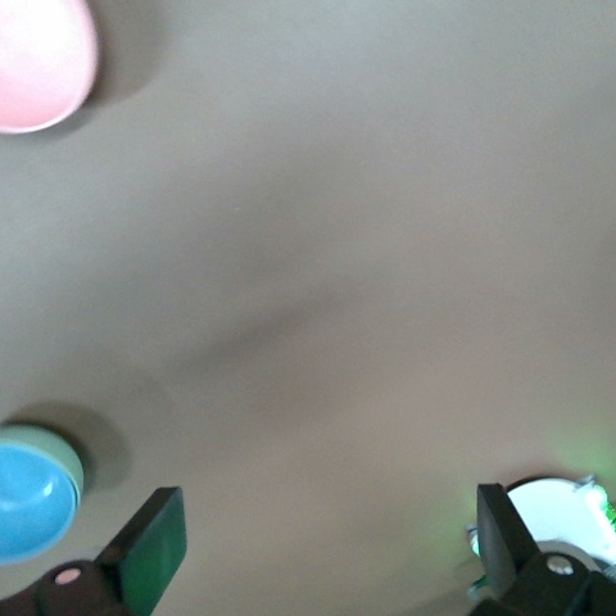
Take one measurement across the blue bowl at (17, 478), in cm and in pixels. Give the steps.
True span ≈ 14.7 cm
Opposite edges: (17, 426), (17, 561)
Span in the image = 561 - 426 = 135 px
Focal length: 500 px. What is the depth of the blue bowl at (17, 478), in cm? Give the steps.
Depth = focal length * true span / span in the image = 500 * 14.7 / 135 = 54.4 cm
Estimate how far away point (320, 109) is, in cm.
42.7
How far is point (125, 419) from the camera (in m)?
0.55
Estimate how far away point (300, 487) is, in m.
0.62
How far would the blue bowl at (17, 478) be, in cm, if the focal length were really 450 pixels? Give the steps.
Depth = focal length * true span / span in the image = 450 * 14.7 / 135 = 49.0 cm
